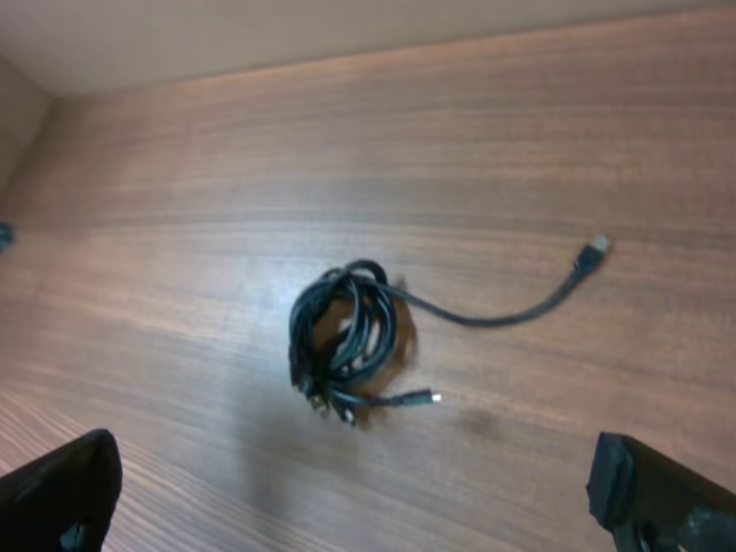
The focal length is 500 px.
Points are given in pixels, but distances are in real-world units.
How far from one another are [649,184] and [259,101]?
0.477m

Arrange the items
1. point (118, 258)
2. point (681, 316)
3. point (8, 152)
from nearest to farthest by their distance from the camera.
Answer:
point (681, 316)
point (118, 258)
point (8, 152)

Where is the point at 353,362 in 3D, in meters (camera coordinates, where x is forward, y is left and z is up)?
(0.427, 0.013, -0.074)

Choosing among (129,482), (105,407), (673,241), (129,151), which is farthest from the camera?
(129,151)

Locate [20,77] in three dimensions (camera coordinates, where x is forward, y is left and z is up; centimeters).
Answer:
(86.6, 61.6, 35.3)

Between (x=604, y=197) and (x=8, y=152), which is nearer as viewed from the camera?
(x=604, y=197)

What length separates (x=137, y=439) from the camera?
0.507 m

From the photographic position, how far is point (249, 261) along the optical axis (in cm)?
54.3

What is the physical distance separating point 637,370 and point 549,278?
0.092 m

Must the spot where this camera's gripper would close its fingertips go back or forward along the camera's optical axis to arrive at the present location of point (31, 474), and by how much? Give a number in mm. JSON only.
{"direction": "back", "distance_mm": 23}

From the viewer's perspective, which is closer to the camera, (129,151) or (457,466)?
(457,466)

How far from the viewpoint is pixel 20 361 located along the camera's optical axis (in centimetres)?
64.4

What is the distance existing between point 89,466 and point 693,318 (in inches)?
14.80

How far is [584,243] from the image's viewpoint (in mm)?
396

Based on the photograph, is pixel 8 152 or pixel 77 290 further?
pixel 8 152

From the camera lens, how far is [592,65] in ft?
1.512

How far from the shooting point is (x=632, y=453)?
0.086m

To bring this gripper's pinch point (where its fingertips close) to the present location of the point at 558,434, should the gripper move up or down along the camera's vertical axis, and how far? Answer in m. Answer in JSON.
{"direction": "down", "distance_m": 0.077}

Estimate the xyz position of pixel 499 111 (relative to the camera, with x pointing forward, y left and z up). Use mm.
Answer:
(485, -128, 161)

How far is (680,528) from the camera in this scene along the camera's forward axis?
7.3 centimetres

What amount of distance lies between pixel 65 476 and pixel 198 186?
602 millimetres

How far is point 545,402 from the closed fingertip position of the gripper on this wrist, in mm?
301

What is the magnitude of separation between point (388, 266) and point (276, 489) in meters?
0.218

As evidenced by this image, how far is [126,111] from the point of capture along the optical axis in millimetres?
797

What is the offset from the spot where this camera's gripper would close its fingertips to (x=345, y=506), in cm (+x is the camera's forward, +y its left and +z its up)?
(29.6, 1.6, -14.7)

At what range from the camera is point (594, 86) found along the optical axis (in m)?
0.451

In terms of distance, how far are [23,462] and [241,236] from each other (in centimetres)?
36.2
